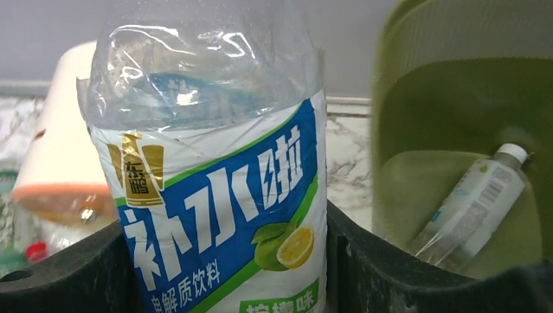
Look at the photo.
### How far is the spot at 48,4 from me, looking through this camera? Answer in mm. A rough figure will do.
About 492 millimetres from the camera.

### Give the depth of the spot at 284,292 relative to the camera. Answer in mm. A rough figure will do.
Approximately 98 millimetres.

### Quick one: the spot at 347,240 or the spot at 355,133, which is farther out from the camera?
Probably the spot at 355,133.

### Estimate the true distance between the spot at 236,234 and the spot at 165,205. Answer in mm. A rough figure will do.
Looks like 18 millimetres.

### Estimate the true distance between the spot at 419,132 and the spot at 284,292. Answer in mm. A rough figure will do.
Straight line: 445 millimetres.

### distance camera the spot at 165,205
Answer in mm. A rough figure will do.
Around 85 millimetres.

